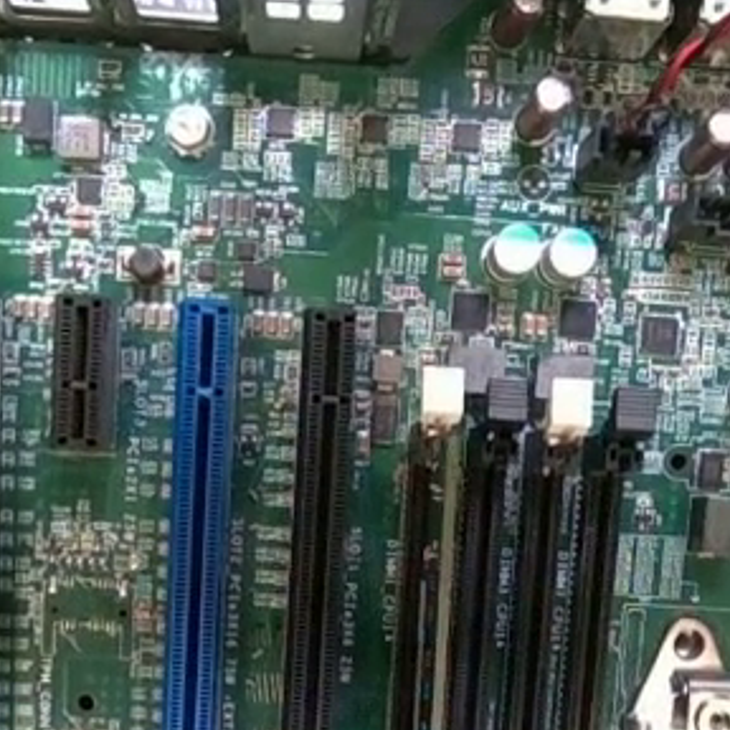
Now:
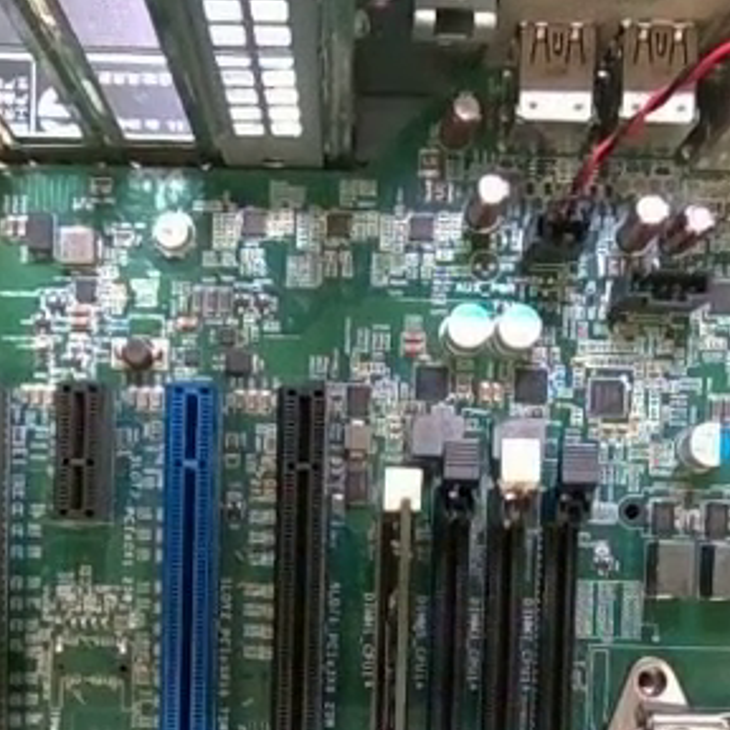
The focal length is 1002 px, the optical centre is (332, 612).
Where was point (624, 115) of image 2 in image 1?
[706, 16]
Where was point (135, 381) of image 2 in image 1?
[143, 296]
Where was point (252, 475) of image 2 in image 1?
[270, 406]
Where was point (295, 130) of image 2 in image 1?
[335, 14]
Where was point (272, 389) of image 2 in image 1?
[295, 311]
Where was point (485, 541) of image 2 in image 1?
[521, 488]
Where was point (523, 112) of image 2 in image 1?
[593, 7]
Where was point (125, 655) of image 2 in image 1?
[125, 599]
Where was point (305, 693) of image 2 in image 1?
[323, 646]
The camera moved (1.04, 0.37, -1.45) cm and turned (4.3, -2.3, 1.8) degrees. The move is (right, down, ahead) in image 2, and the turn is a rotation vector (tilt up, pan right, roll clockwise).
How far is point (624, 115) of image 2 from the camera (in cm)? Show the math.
In image 1: (706, 16)
Lens distortion: too large to triangulate
Estimated depth ≈ 17.0 cm
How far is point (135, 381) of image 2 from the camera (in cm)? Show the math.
In image 1: (143, 296)
Lens distortion: small
With the camera's turn undone = (143, 296) rotated by (-4.3, 2.3, -1.8) degrees = (179, 384)
Shift in x = 179 - 135 = 44 px
Pixels from centre = 179 - 332 = -153 px
Depth = (focal length · move right - pixels from centre · move ahead) / shift = (1002 · 1.04 - (-153) · (-1.45)) / 44 = (1042.08 - 221.85) / 44 = 820.23 / 44 = 18.6 cm
